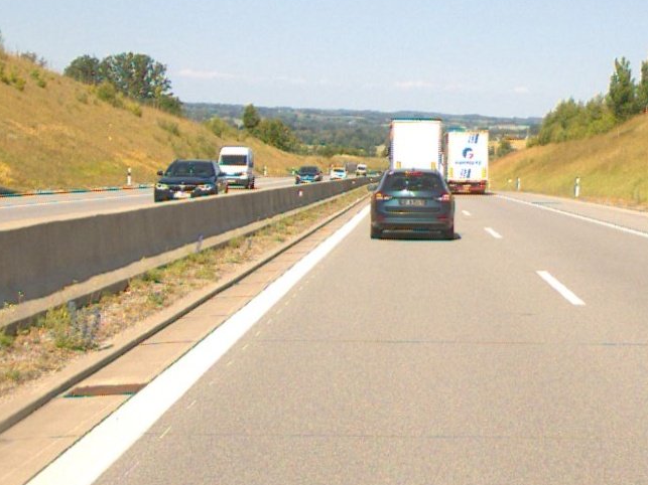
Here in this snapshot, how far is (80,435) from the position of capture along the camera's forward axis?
31.5 feet

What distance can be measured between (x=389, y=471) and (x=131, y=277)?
11131 millimetres

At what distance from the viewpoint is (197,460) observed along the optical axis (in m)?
8.61

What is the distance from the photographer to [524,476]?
8.09 meters

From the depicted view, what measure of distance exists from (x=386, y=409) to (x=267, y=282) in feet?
38.7

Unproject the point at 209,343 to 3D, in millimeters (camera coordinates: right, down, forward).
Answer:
(-973, 825, 14110)

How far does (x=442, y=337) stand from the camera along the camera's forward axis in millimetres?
14742

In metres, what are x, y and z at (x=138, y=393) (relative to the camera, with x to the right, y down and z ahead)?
(-1.24, 0.97, 11.19)

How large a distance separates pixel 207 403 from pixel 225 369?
1.83m

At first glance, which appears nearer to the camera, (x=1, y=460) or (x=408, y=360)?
(x=1, y=460)

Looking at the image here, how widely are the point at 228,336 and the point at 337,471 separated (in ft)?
21.2

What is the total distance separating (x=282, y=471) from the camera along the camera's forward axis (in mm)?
8315

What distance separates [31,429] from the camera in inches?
390

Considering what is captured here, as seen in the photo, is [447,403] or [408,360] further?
[408,360]

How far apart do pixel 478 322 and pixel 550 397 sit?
5.38 meters

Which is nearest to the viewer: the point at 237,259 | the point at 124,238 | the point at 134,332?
the point at 134,332

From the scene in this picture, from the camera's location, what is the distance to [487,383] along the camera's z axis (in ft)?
38.2

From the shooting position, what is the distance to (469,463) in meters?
8.55

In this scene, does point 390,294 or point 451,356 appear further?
point 390,294

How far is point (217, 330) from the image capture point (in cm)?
1530

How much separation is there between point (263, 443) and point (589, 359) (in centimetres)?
457

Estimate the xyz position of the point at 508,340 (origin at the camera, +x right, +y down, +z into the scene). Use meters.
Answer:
(1.64, 0.83, 14.44)

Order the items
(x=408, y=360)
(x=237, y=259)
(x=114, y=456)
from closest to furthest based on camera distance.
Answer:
(x=114, y=456), (x=408, y=360), (x=237, y=259)
